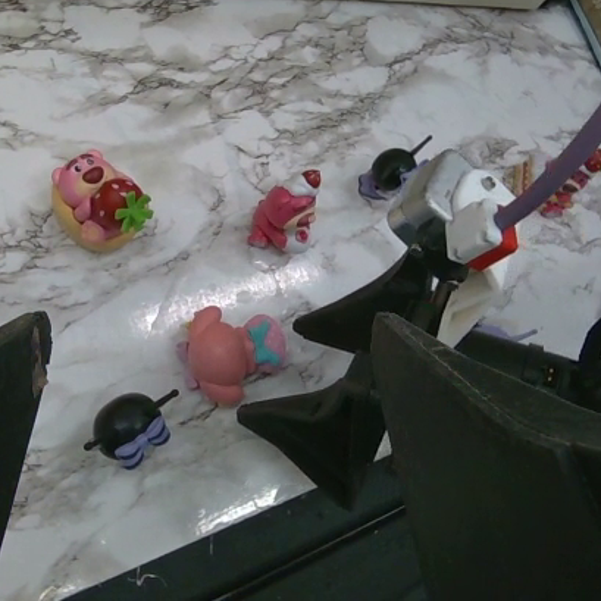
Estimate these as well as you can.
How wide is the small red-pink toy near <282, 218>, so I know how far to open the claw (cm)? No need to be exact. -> Just about 4 cm.
